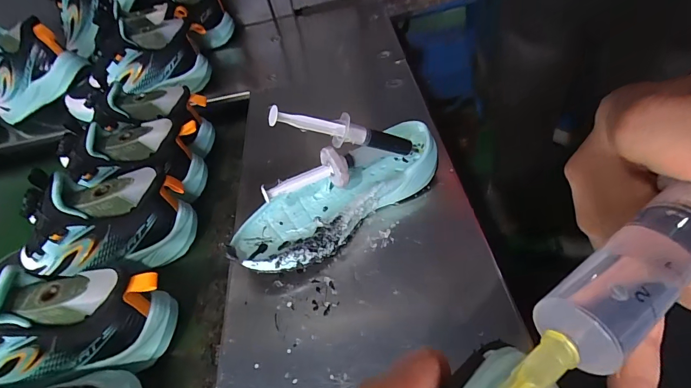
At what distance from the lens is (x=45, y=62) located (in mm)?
542

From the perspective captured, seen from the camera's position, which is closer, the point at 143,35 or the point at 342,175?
the point at 342,175

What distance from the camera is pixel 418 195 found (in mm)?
371

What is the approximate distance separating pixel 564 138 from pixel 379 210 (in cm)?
97.4

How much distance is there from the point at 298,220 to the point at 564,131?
3.314ft

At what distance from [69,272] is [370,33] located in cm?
59.5

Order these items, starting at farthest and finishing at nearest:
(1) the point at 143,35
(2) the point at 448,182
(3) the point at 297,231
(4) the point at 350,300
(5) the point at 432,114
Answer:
(5) the point at 432,114 → (1) the point at 143,35 → (2) the point at 448,182 → (3) the point at 297,231 → (4) the point at 350,300

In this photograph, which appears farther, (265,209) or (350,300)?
(265,209)

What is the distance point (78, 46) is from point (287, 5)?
0.379m

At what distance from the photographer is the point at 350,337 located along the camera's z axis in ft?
0.944

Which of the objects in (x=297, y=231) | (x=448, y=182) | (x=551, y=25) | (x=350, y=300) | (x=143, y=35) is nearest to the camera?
(x=350, y=300)

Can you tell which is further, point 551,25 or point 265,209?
point 551,25

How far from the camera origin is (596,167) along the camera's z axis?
0.128 meters

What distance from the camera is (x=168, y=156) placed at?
423 millimetres

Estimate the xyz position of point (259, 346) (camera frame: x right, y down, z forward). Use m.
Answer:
(-0.069, 0.123, 0.294)

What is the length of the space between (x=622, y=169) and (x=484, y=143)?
1280mm

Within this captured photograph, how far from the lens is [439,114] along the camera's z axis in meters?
1.415

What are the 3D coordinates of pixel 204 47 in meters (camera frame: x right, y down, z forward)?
(-0.262, -0.273, 0.678)

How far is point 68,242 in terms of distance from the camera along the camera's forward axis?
13.91 inches

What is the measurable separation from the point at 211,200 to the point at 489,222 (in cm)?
100.8

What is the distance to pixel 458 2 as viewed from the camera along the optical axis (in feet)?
3.771

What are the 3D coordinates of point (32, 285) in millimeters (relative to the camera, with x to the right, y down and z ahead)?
(-253, 74, 295)

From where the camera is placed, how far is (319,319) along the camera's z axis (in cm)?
30.0
